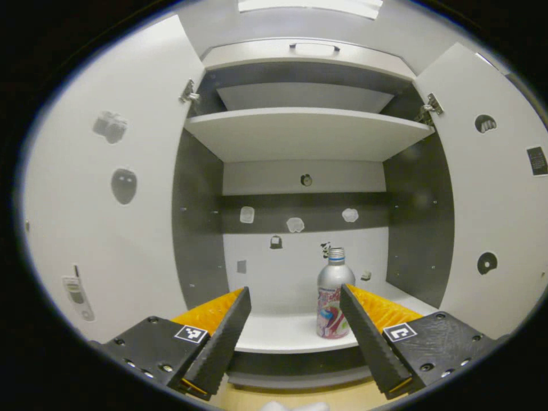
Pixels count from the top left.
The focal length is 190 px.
Estimate the distance that separates the point at (253, 84) and the point at (393, 283). (Unit: metres)
~0.704 m.
Estimate the distance that separates the point at (326, 195) and the point at (232, 273). (Unit: metres)
~0.357 m.
Estimate the distance that separates the point at (354, 200) and the point at (261, 201). (Unit: metres)
~0.256 m.
Distance of the point at (232, 273) from the lens? (Unit: metres)
~0.471 m.
What's the depth of the point at (326, 195) in this frame? (Unit: metres)
~0.479 m.
Is the point at (253, 84) further away from the camera than the point at (354, 200)?
No.
Guess how far the point at (393, 283) is from the lens. (Unit: metres)
~0.399 m.
What's the range from the camera to the point at (322, 206)? (Unit: metres)
~0.475 m.
